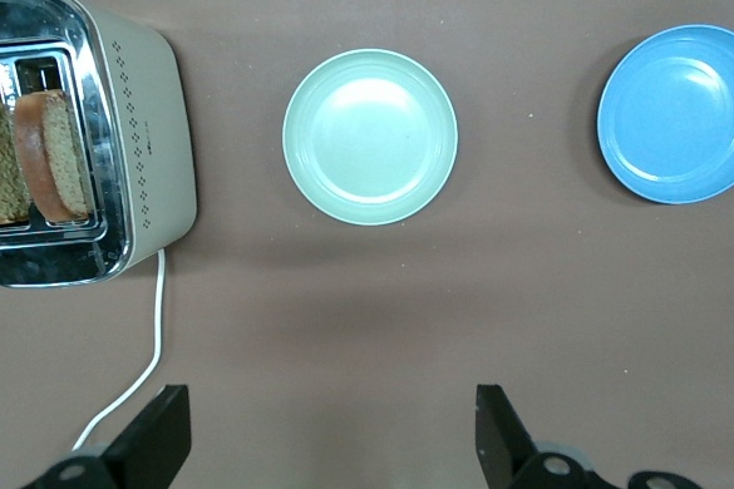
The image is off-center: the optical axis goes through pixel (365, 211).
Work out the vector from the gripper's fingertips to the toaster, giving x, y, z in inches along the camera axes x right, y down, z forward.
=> (-8.8, -4.9, 9.3)
